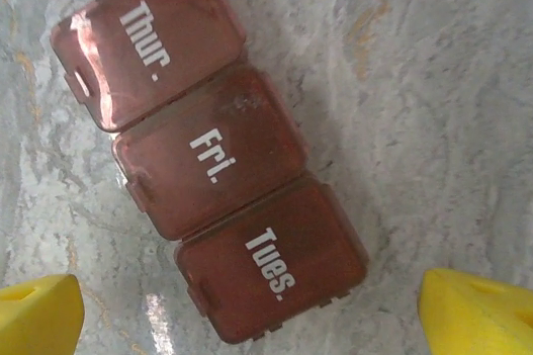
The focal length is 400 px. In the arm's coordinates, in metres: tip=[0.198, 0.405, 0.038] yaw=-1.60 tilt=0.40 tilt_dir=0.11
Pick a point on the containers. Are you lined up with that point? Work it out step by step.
Containers: at (209, 151)
Going straight down, the gripper lands at: (251, 282)
Error right in the image ≈ -0.009 m
Error up in the image ≈ 0.033 m
Image right, in the arm's axes = (cos(yaw), sin(yaw)) = (cos(-1.60), sin(-1.60)) = (-0.029, -1.000)
Image up, in the arm's axes = (-sin(yaw), cos(yaw)) = (1.000, -0.029)
Move = error right · image right + error up · image up = -0.009 · (-0.029, -1.000) + 0.033 · (1.000, -0.029) = (0.033, 0.008) m
Target = tip + move = (0.198, 0.405) + (0.033, 0.008) = (0.231, 0.413) m
Distance to move = √(0.033² + 0.008²) = 0.034 m
Lined up (within 0.02 m)? 0.034 ≥ 0.02, so no
